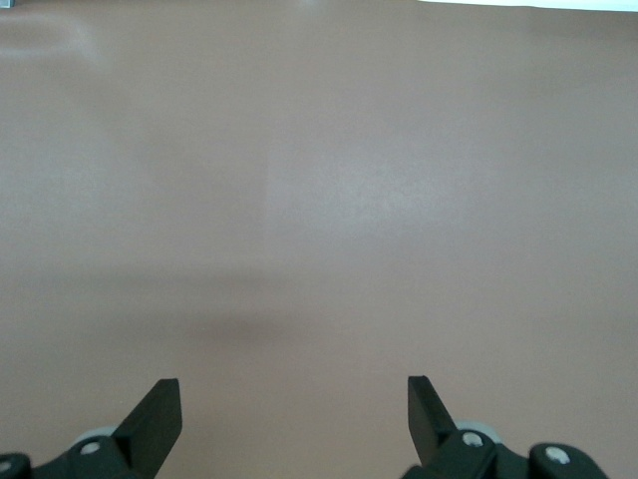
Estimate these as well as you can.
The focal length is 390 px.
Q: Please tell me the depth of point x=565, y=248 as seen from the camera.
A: Roughly 66.1 cm.
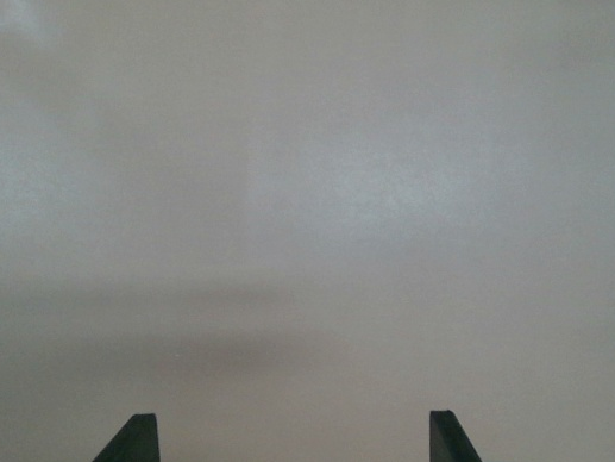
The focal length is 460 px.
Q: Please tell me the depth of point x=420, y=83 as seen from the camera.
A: Roughly 64.0 cm.
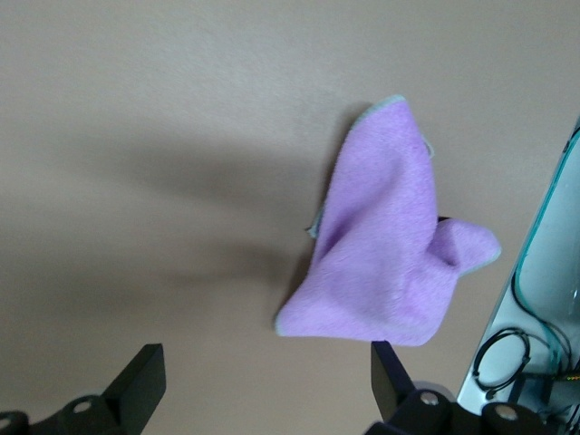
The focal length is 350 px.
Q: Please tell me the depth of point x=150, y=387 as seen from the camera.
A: Roughly 13.5 cm.
